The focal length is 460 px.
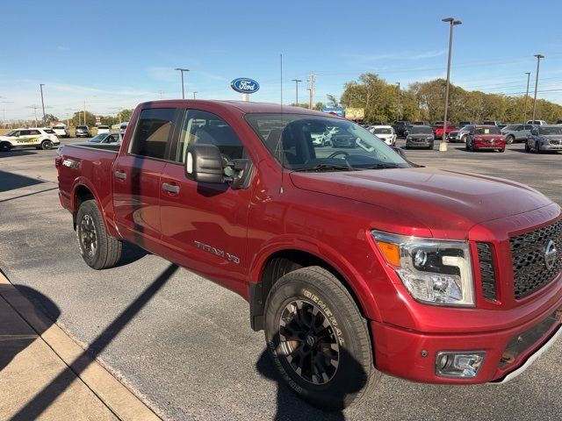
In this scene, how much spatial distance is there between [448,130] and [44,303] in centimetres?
4656

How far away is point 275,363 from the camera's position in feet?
9.79

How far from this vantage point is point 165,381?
3.03 m

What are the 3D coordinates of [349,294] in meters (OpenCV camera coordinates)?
(0.37, 0.45, 2.49)

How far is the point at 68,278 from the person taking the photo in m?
5.06

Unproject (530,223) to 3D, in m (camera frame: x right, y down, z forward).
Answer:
(1.36, 0.07, 2.50)

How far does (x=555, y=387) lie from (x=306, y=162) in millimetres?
2190

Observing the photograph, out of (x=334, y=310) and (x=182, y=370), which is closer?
(x=334, y=310)

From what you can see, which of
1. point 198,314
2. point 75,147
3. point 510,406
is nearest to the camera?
point 510,406

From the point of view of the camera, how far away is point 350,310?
2412 millimetres

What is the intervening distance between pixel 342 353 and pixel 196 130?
2225mm

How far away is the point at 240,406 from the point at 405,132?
51771 millimetres

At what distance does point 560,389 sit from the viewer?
293 cm

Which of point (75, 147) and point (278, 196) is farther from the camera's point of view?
point (75, 147)

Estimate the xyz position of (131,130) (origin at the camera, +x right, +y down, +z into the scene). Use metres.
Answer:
(-1.49, -0.80, 4.57)

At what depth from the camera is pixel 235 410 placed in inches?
108

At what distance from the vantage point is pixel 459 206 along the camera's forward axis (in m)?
2.39

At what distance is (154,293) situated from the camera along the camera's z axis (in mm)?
4621

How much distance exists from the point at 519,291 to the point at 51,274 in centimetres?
478

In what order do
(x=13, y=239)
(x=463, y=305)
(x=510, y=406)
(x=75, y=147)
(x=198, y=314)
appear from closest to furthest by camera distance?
(x=463, y=305) → (x=510, y=406) → (x=198, y=314) → (x=75, y=147) → (x=13, y=239)

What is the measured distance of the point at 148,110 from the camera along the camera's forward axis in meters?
4.45

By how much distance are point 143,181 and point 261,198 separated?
62.3 inches

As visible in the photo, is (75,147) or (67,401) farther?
(75,147)
